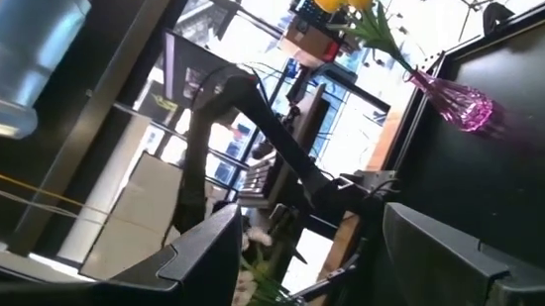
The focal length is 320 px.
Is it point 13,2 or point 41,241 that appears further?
point 41,241

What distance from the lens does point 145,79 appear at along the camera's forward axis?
136.94 inches

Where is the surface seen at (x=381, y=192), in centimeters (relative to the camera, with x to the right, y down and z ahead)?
(22.1, 8.1, 64.2)

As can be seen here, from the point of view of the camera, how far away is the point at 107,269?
2.98 m

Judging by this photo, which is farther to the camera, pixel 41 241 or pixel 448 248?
pixel 41 241

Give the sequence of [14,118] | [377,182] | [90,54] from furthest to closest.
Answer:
[90,54] > [14,118] > [377,182]

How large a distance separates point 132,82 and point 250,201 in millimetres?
2802

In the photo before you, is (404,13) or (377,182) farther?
(404,13)

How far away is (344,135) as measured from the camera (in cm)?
325.5

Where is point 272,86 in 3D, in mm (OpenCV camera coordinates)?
(2, -752, 3686)

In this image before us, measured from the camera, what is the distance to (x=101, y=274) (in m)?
2.97

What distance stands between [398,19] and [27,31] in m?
3.51

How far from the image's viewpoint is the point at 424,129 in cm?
65.4

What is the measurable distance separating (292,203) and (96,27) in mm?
3307

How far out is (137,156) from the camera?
3422 millimetres

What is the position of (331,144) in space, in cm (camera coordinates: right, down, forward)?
(60.5, -9.0, 325.8)

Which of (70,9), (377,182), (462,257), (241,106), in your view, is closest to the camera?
(462,257)

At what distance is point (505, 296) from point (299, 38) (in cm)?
244.2

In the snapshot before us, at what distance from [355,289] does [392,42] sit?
0.45m

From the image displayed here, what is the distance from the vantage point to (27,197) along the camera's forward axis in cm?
321.3

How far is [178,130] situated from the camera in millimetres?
3514

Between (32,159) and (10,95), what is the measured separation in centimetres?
74.5

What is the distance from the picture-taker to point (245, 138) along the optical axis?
11.642 feet
